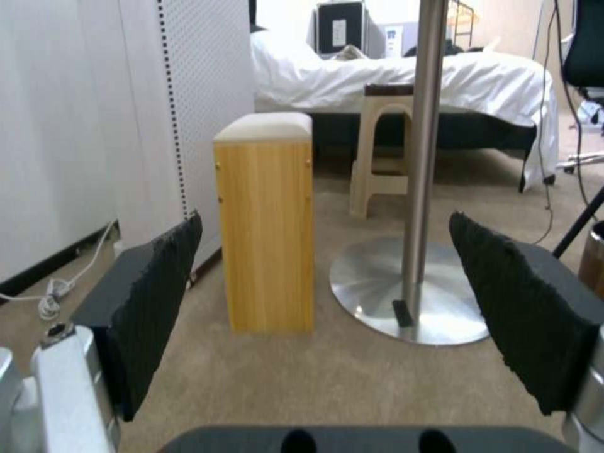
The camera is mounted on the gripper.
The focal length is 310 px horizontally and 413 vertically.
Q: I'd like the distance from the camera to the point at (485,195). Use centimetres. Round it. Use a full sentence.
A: The point at (485,195) is at a depth of 166 centimetres.
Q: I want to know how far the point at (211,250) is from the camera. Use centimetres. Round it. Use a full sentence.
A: From the viewpoint of this photo, the point at (211,250) is 109 centimetres away.
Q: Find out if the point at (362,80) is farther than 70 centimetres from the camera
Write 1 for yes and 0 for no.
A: 1
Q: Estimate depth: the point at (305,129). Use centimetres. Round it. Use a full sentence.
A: The depth of the point at (305,129) is 74 centimetres.
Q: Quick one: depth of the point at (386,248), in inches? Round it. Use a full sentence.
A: The point at (386,248) sits 46 inches from the camera.
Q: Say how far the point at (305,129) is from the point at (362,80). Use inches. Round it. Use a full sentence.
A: The direct distance between the point at (305,129) and the point at (362,80) works out to 47 inches.
